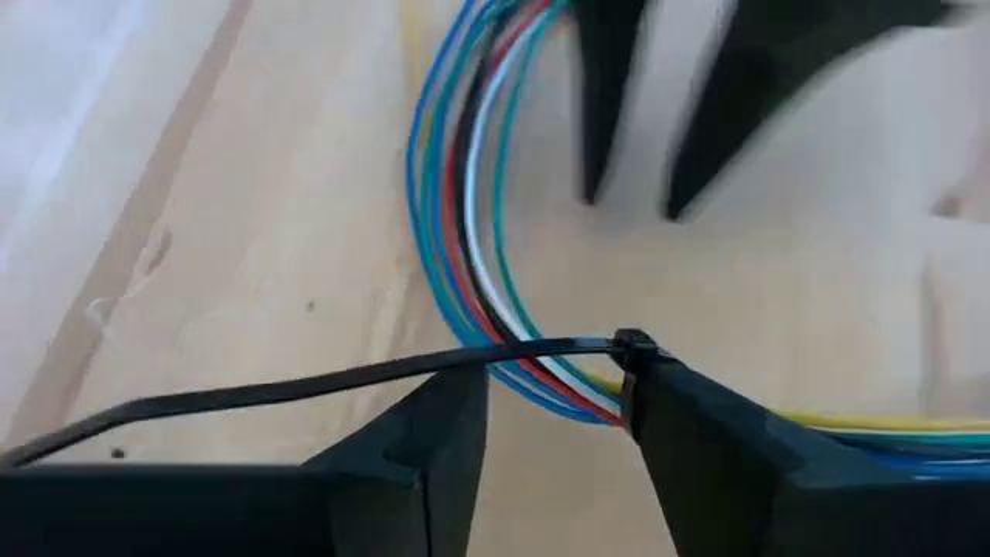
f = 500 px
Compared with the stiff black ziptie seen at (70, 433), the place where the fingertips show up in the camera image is higher.
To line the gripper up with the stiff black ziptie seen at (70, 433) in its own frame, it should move 13.8 centimeters to the left and 3.7 centimeters down.
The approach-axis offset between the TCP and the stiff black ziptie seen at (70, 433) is 2.7 centimeters.
